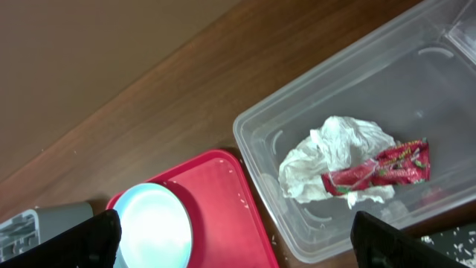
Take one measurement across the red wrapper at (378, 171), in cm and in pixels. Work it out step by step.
True size ≈ 13.3 cm
Edges: (324, 185), (428, 159)
Apparent size = √((428 − 324)² + (185 − 159)²) = 107 px
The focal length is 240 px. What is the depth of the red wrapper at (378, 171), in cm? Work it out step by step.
Distance from the camera = focal length × true size / apparent size = 240 × 13.3 / 107 = 29.8 cm
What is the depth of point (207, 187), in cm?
41.4
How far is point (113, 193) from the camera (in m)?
0.49
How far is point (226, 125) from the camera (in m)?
0.43
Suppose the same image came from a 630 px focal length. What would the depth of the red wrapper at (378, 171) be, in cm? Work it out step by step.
Distance from the camera = focal length × true size / apparent size = 630 × 13.3 / 107 = 78.3 cm
